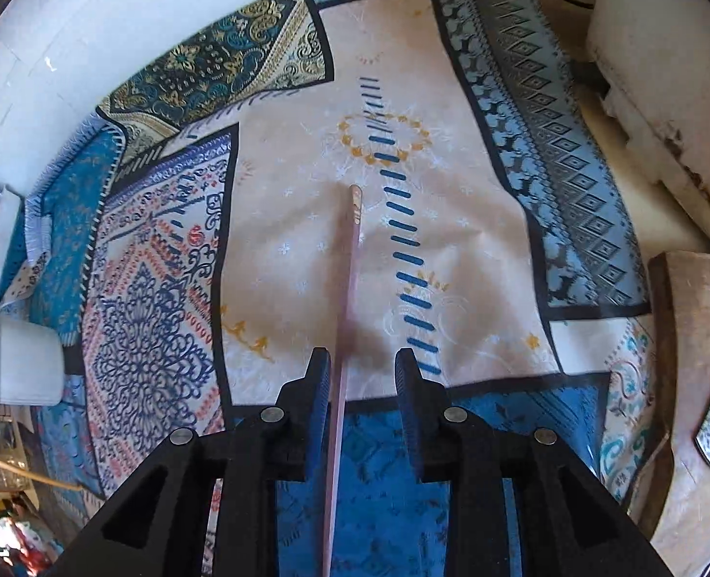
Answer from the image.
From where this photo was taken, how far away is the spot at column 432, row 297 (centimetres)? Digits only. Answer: 13.2
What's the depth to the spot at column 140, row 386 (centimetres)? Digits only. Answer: 15.6
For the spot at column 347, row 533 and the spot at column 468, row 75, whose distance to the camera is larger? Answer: spot at column 468, row 75
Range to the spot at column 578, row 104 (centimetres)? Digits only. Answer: 13.8
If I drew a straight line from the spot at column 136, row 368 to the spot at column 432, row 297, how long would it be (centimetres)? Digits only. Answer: 19.4
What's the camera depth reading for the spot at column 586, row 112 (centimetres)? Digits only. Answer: 13.7
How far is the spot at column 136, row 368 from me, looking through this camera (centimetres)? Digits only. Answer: 16.0
